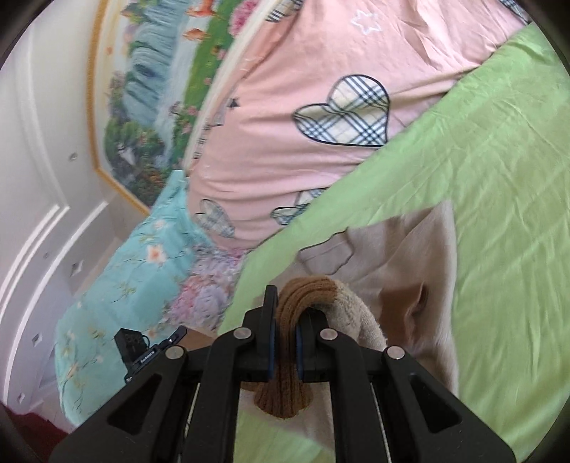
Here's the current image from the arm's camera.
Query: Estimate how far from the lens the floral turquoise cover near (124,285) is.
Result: 0.666 m
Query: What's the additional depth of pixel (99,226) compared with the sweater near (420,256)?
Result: 1.792 m
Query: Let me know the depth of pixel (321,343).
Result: 0.072 m
